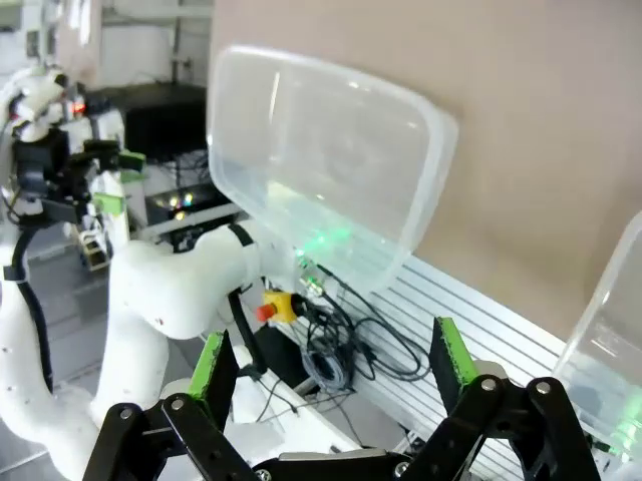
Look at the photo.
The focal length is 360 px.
### What is the distance between the camera and the point at 393,291?
Options: 67.7 cm | 101.7 cm
67.7 cm

### How far apart are the point at 441,142 and the point at 510,291 in real space, point to point?
Options: 20.0 cm | 2.6 cm | 5.1 cm | 10.1 cm
20.0 cm

### I want to know how far the point at 510,93 is from the camera.
Options: 15.4 cm | 30.6 cm
30.6 cm

### Give me the depth of the point at 441,142.
Options: 50.0 cm | 28.0 cm | 89.5 cm
28.0 cm

### Let me know the depth of the point at 172,199.
Options: 73.5 cm | 130.2 cm | 230.6 cm
230.6 cm

### So how far is the point at 172,199 from the point at 393,291?
Options: 203.2 cm | 42.3 cm | 92.7 cm
203.2 cm

### So how far away from us is the point at 510,291 in this picture?
Options: 37.2 cm | 22.4 cm
37.2 cm

### Is the point at 624,355 nearer to the camera than the point at 363,436, or the other way round?
Options: the point at 363,436 | the point at 624,355
the point at 624,355

